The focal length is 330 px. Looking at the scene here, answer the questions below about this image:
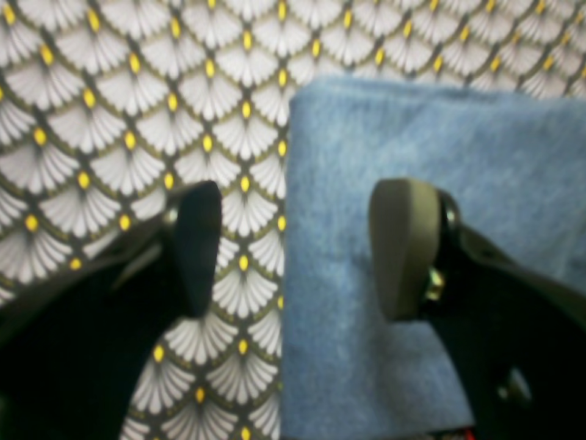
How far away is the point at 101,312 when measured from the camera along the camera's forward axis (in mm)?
67

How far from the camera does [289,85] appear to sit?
175mm

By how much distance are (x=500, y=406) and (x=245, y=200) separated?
0.13 m

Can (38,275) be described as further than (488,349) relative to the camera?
Yes

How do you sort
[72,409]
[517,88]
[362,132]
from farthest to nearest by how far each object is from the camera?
[517,88], [362,132], [72,409]

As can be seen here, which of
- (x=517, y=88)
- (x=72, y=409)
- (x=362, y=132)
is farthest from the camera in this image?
(x=517, y=88)

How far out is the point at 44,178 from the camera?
0.501ft

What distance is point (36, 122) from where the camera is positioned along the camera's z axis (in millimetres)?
155

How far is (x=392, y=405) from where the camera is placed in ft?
0.48

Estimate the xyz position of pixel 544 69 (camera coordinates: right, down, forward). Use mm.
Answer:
(157, -93, 201)

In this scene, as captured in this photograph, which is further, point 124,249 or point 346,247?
point 346,247

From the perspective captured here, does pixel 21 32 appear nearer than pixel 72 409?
No

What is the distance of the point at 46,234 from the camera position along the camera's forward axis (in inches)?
5.90

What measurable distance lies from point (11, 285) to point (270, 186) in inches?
4.79

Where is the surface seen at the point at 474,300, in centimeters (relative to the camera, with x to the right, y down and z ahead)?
(4.1, 1.8, 7.3)

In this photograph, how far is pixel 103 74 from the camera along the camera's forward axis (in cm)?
16.2

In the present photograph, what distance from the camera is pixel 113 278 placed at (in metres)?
0.07

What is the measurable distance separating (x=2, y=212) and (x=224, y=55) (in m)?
0.13

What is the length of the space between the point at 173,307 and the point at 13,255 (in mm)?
108

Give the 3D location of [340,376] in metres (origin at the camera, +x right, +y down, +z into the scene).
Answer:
(0.021, 0.068, 0.142)

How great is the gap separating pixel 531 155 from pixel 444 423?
0.13m

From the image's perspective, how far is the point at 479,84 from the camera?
19.2cm

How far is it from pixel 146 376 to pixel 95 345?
0.317ft
